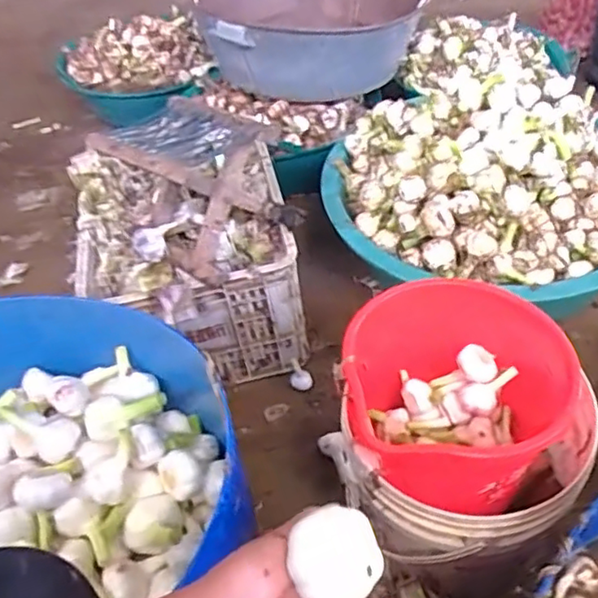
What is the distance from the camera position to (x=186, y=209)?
46.19 inches

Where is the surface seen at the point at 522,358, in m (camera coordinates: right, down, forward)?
(0.305, 0.081, 0.793)

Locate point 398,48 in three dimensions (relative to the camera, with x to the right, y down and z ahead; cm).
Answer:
(24.4, -61.1, 145.6)

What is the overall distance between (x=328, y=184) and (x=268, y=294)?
14.83 inches

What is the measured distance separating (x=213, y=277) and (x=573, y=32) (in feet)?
5.87

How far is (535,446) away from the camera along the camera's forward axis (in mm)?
614

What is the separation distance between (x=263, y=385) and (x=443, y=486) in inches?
23.91

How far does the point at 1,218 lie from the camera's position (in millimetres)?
1978

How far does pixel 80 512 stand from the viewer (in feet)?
2.48

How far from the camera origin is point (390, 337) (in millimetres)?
827

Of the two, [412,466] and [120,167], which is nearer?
[412,466]

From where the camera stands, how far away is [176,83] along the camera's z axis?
195.8 cm

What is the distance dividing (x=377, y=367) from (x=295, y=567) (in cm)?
51.4

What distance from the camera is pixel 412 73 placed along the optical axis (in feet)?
5.63

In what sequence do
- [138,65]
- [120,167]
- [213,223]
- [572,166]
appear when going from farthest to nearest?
[138,65] → [120,167] → [572,166] → [213,223]

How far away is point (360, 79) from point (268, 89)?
9.56 inches

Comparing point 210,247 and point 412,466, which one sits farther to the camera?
point 210,247

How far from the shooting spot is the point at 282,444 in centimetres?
116.9

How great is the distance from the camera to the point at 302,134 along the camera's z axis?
5.169ft

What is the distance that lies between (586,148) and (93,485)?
1059 millimetres

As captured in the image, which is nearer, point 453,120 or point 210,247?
point 210,247

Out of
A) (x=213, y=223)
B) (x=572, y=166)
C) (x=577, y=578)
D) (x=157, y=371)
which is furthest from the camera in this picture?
(x=572, y=166)

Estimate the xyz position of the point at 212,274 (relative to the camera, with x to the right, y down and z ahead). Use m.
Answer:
(-0.140, -0.041, 1.055)
